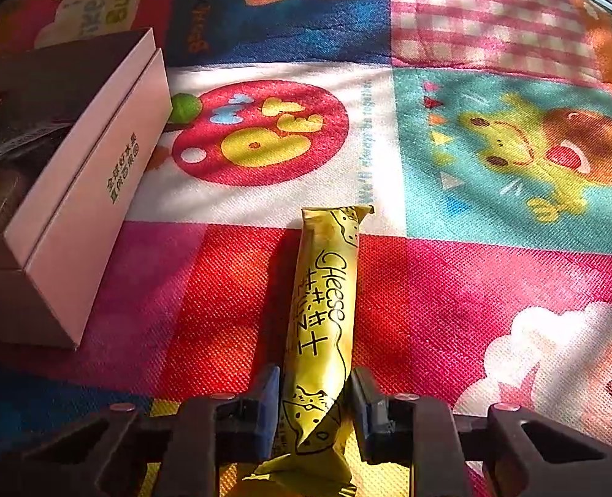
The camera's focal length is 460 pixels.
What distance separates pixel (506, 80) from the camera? About 332 mm.
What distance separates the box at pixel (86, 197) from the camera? About 190 mm.
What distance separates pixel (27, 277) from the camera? About 146 mm.
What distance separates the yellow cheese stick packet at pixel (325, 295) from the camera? About 154 mm.
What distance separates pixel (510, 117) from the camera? About 300 mm.
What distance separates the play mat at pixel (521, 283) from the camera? About 201 mm.
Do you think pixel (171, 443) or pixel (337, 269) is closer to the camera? Pixel (171, 443).
